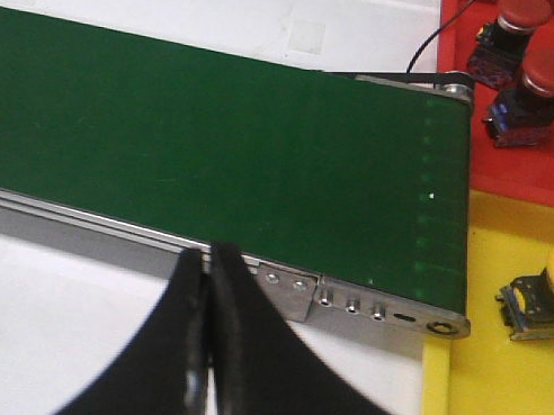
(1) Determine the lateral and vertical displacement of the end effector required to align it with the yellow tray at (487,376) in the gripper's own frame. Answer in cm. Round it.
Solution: 16 right; 18 down
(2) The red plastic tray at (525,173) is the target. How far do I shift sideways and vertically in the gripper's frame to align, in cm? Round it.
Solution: 23 right; 10 down
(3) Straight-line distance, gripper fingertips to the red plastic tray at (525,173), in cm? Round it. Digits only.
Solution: 38
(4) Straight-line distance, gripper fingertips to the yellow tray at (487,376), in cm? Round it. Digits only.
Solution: 30
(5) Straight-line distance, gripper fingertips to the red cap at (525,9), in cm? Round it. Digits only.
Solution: 40
